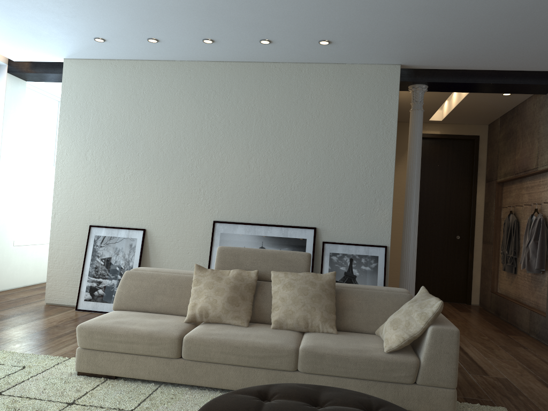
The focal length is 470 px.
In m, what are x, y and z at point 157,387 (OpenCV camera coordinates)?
(-0.79, 1.22, 3.19)

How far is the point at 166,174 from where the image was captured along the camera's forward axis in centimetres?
557

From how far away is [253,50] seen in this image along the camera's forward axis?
511 cm

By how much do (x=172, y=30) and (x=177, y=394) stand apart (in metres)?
3.39

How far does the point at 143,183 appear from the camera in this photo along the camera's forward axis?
5609 millimetres

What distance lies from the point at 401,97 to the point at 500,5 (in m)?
2.84

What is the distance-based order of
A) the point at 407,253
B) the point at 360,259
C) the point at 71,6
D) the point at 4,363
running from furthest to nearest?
the point at 407,253, the point at 360,259, the point at 71,6, the point at 4,363

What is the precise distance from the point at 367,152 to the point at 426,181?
3226 mm

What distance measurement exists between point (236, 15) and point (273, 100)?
1.32 m

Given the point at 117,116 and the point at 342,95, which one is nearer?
the point at 342,95

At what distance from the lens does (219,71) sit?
5.53 meters

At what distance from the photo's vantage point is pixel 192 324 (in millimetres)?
3525

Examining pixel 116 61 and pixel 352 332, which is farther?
pixel 116 61

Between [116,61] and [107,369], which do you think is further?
[116,61]

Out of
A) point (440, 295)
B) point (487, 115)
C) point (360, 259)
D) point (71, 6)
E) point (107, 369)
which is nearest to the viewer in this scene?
point (107, 369)

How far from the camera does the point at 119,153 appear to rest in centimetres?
567

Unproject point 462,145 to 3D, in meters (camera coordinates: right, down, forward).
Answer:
(3.19, -1.02, 8.02)

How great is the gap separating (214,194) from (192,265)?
857 millimetres

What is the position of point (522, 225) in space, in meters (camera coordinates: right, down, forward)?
(3.37, 0.26, 6.43)

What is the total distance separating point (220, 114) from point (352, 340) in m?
3.19

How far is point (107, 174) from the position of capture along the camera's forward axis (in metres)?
5.68

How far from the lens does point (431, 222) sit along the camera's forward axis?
8.04 meters

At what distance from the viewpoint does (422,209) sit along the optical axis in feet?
26.5
